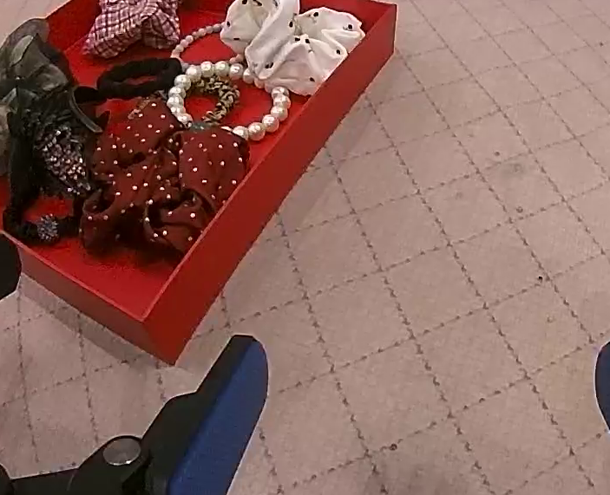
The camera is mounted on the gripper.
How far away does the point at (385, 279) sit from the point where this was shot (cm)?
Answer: 22 centimetres from the camera.
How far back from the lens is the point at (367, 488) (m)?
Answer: About 0.17 metres from the camera.
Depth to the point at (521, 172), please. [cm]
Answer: About 25 centimetres from the camera.
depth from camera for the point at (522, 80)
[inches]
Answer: The camera is 12 inches from the point at (522, 80).
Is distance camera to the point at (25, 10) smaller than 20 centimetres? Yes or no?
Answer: no
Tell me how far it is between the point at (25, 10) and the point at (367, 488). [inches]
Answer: Just about 20 inches.
